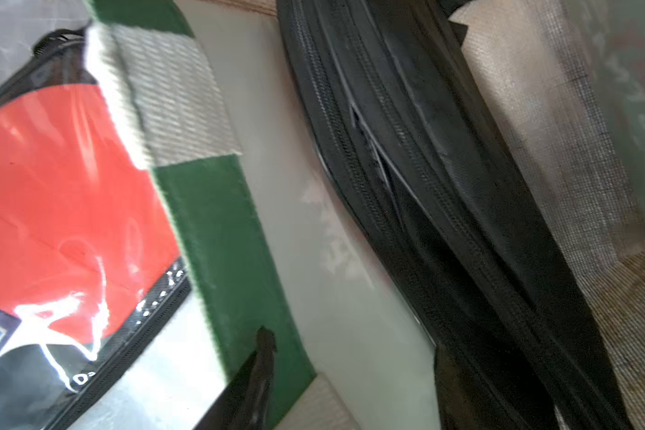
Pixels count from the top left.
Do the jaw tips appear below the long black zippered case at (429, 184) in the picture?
yes
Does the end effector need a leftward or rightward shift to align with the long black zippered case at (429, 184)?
right
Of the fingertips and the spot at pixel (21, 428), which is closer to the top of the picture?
the fingertips
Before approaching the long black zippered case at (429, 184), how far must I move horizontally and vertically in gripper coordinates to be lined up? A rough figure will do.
right 3 centimeters / up 3 centimeters
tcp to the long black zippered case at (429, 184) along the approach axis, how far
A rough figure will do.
approx. 5 centimeters
